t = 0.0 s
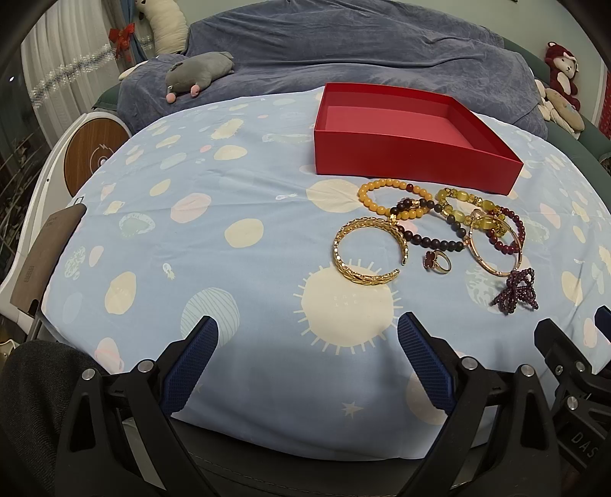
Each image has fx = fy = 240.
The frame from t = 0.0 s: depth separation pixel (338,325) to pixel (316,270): 1 inch
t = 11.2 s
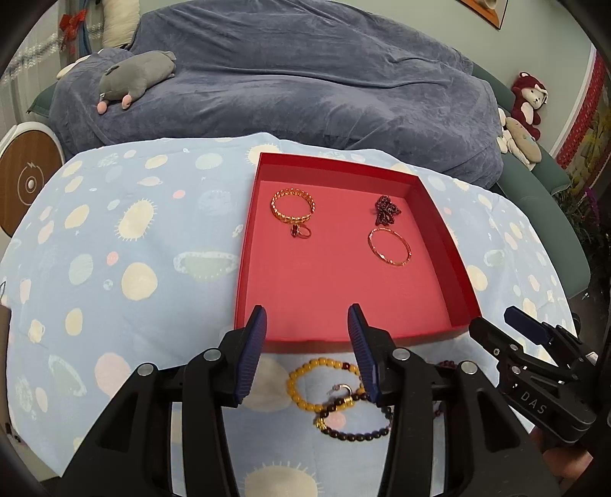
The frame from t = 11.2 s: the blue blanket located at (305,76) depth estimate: 36 inches
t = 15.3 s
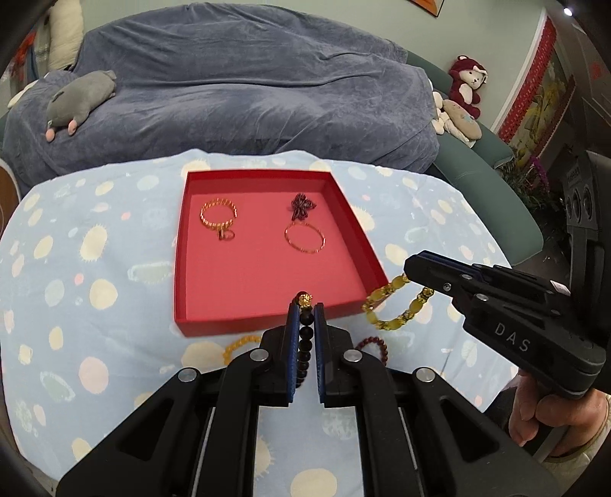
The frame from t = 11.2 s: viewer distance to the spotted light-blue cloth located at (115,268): 8 inches
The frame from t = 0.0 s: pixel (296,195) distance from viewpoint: 9 inches
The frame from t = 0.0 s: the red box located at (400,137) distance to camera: 7 inches
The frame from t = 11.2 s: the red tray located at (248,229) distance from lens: 9 inches
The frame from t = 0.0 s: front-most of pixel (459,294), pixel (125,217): pixel (459,294)
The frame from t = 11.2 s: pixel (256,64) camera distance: 34 inches
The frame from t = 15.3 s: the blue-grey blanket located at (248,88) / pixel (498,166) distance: 74 inches
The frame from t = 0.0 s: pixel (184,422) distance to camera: 4 inches
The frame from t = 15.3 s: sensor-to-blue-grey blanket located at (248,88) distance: 34 inches
